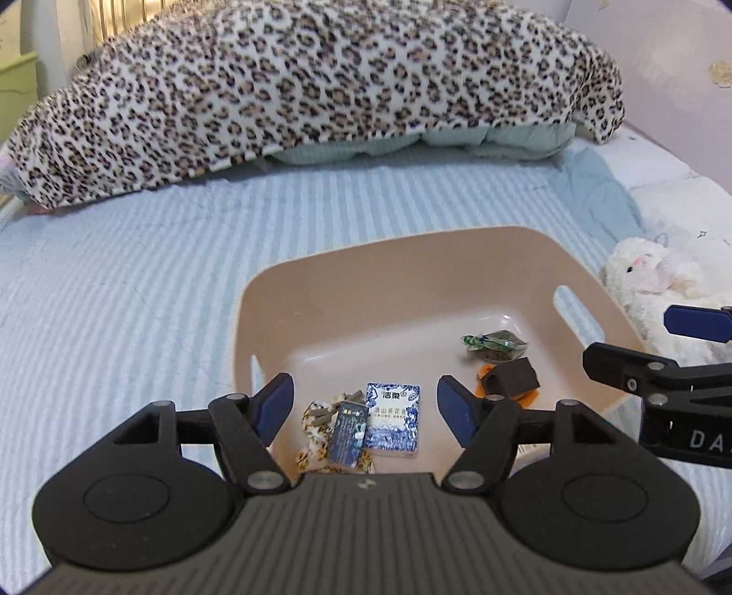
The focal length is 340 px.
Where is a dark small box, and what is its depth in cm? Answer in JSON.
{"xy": [346, 434], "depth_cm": 24.8}
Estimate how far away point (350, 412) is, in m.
0.258
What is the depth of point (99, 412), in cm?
25.7
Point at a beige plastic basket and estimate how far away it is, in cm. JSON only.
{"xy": [366, 256], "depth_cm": 28.8}
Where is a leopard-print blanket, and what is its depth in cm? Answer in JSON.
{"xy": [298, 91], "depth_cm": 46.7}
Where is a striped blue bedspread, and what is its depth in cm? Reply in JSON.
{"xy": [115, 274], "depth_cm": 39.0}
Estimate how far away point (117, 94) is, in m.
0.426
